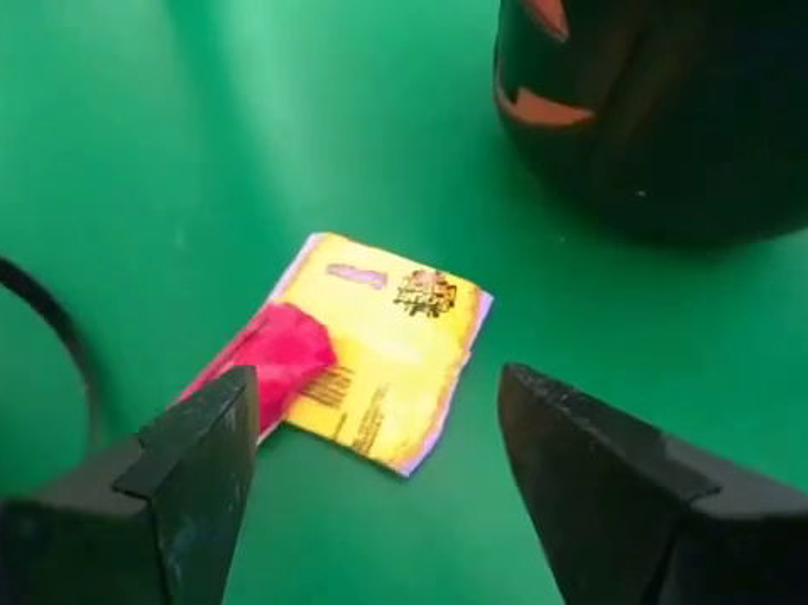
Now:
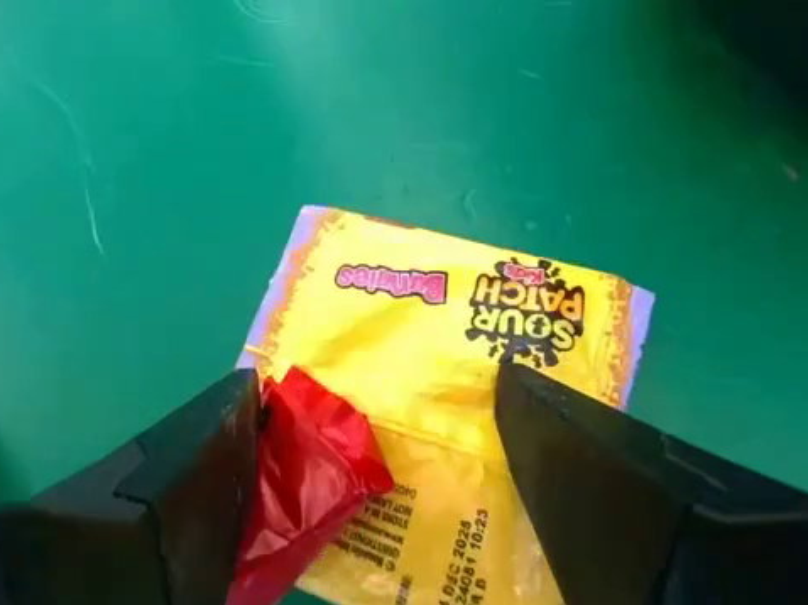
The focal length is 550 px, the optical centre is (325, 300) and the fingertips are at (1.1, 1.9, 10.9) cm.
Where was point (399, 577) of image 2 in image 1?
[341, 413]
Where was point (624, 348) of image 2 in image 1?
[474, 317]
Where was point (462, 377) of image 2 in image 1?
[388, 321]
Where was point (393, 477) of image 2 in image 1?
[339, 362]
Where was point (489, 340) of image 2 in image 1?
[404, 304]
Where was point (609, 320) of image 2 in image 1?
[468, 303]
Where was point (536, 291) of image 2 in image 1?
[432, 284]
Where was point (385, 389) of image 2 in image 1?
[345, 324]
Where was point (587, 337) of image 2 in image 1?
[456, 308]
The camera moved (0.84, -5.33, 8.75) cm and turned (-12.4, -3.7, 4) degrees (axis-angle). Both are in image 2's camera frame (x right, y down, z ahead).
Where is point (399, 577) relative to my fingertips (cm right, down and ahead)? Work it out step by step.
Match in image 1: (341, 413)
Lens distortion: small
With the camera's turn undone = (341, 413) rotated by (12.4, 3.7, -4) degrees = (380, 290)
Shift in y = 290 − 577 = -287 px
Pixels from centre = 290 − 300 = -10 px
Depth = (focal length × move down − pixels from centre × move ahead) ÷ shift = (550 × (-5.33) − (-10) × 8.75) ÷ (-287) = (-2931.5 − (-87.5)) ÷ (-287) = -2844 ÷ (-287) = 9.9 cm
Right of the camera = (x − centre x) × depth ÷ focal length = (399 − 325) × 9.9 ÷ 550 = 1.3 cm
Down from the camera = (y − centre y) × depth ÷ focal length = (577 − 300) × 9.9 ÷ 550 = 5.0 cm
Offset = (right, down, depth) − fingertips = (1.3, 5.0, 9.9) − (1.1, 1.9, 10.9) = (0.2, 3.1, -1.0) cm
If I closed now, would that point be between the fingertips? no
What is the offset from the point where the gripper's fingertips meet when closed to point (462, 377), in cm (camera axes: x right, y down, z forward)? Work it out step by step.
Match in image 1: (388, 321)
Lens distortion: small
With the camera's turn undone = (388, 321) rotated by (12.4, 3.7, -4) degrees = (423, 195)
Shift in y = 195 − 377 = -182 px
Pixels from centre = 195 − 300 = -105 px
Depth = (focal length × move down − pixels from centre × move ahead) ÷ shift = (550 × (-5.33) − (-105) × 8.75) ÷ (-182) = (-2931.5 − (-918.75)) ÷ (-182) = -2012.75 ÷ (-182) = 11.1 cm
Right of the camera = (x − centre x) × depth ÷ focal length = (462 − 325) × 11.1 ÷ 550 = 2.8 cm
Down from the camera = (y − centre y) × depth ÷ focal length = (377 − 300) × 11.1 ÷ 550 = 1.6 cm
Offset = (right, down, depth) − fingertips = (2.8, 1.6, 11.1) − (1.1, 1.9, 10.9) = (1.7, -0.3, 0.2) cm
If I closed now, would that point be between the fingertips? yes
